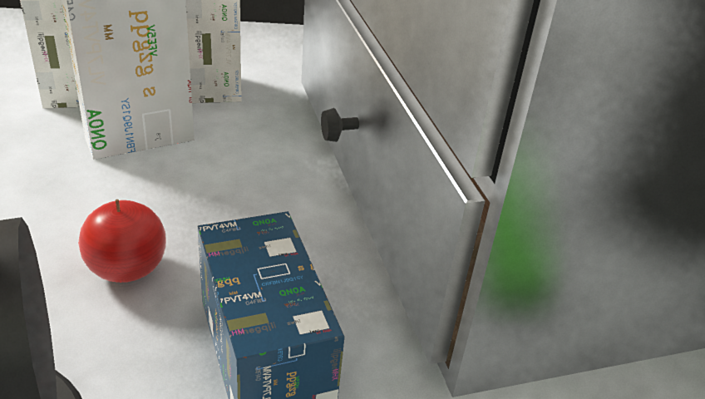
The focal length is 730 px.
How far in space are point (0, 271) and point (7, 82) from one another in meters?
0.520

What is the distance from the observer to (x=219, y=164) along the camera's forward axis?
68.3 cm

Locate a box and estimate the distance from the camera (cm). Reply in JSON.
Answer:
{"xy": [268, 311], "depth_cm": 43.9}

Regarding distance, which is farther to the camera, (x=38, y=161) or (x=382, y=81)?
(x=38, y=161)

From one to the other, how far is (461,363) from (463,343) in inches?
0.64

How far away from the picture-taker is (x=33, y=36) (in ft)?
2.250

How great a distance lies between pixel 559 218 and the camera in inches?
16.16

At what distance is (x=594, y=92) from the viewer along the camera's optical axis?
0.360 m

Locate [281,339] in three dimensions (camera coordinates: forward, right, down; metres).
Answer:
(0.423, -0.041, 0.081)

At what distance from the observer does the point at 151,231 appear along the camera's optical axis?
1.741 feet

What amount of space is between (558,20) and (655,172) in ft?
0.428

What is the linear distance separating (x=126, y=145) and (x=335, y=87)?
0.203 m

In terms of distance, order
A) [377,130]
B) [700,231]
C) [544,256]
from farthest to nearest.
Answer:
[377,130] > [700,231] > [544,256]

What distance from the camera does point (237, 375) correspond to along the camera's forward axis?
417mm

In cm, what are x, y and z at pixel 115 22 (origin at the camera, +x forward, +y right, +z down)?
(60.6, -19.7, -14.7)

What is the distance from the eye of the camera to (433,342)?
1.584 feet

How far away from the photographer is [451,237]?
43.5 centimetres

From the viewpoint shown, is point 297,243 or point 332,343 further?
point 297,243
